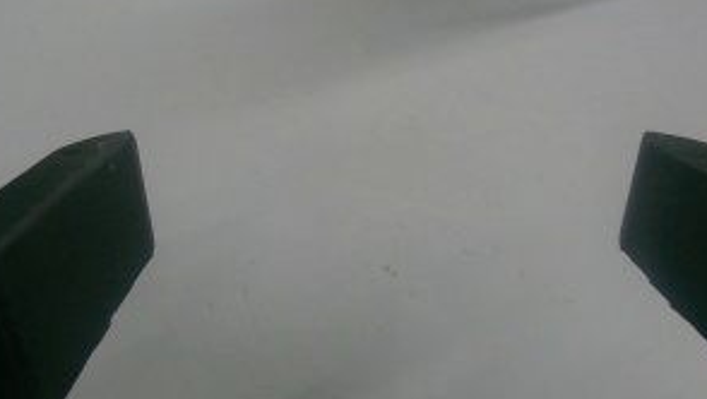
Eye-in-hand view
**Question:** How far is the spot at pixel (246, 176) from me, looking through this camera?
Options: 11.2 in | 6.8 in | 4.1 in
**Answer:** 6.8 in

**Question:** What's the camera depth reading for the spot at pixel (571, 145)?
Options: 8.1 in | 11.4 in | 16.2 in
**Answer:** 8.1 in

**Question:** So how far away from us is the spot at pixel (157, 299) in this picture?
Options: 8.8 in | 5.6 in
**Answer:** 5.6 in

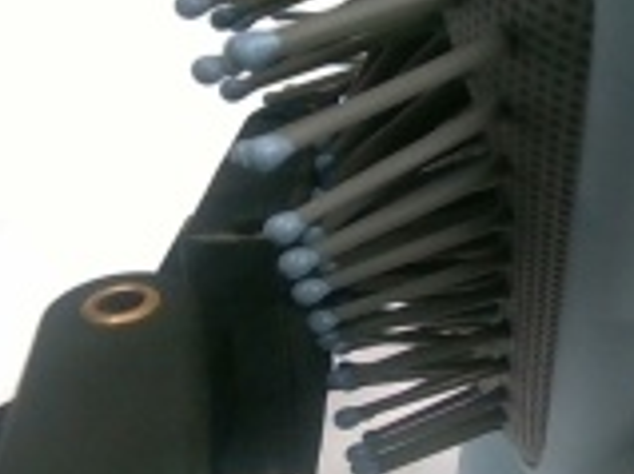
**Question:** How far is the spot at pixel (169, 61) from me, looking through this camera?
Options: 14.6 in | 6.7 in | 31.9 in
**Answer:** 14.6 in

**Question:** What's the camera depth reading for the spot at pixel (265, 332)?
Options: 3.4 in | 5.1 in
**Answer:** 3.4 in

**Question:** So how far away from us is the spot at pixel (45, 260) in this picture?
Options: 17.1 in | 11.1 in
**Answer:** 11.1 in

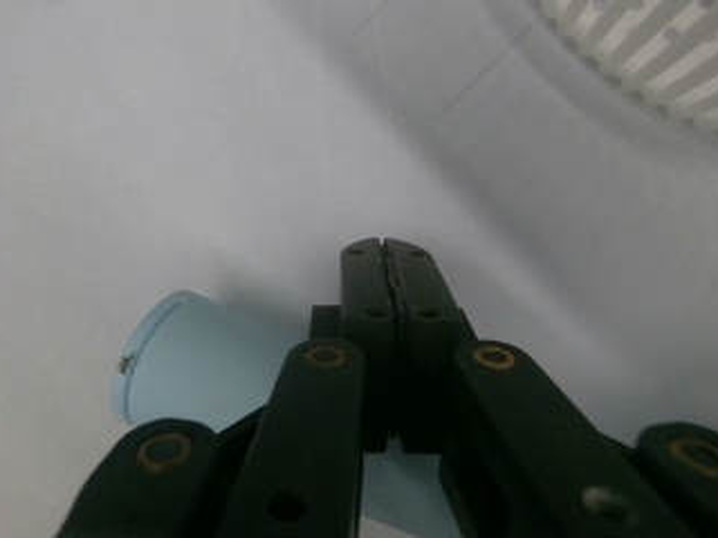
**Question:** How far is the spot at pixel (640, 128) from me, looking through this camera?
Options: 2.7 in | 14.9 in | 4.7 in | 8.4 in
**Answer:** 4.7 in

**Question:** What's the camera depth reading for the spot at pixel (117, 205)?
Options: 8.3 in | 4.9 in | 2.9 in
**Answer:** 4.9 in

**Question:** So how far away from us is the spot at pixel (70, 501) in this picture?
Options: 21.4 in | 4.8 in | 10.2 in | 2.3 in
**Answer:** 4.8 in

